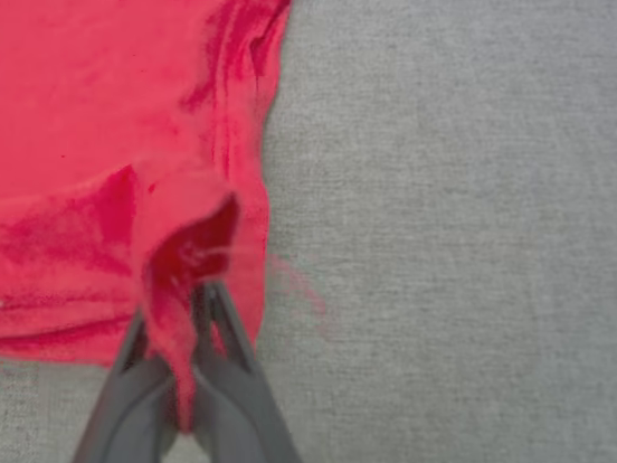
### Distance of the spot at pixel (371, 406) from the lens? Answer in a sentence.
The z-distance from the camera to the spot at pixel (371, 406) is 17.7 cm.

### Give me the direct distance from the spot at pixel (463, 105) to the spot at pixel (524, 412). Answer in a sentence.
The actual distance between the spot at pixel (463, 105) and the spot at pixel (524, 412) is close to 11.5 cm.

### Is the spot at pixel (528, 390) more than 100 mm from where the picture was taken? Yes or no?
Yes.

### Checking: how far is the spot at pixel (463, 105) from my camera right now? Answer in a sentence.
From the lens, the spot at pixel (463, 105) is about 23.1 cm away.

